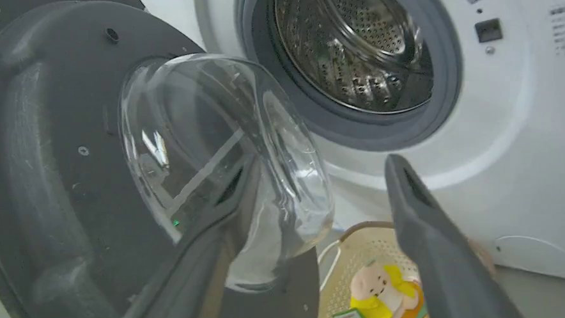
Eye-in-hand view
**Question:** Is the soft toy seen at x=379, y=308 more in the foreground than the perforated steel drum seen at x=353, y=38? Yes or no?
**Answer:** yes

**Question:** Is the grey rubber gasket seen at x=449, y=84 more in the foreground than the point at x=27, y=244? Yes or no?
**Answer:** no

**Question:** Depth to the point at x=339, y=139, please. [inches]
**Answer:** 22.2

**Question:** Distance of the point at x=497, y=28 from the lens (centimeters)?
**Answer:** 27.4

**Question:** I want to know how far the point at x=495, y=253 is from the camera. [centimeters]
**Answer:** 51.4

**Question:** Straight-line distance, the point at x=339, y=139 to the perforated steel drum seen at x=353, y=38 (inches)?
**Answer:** 14.5

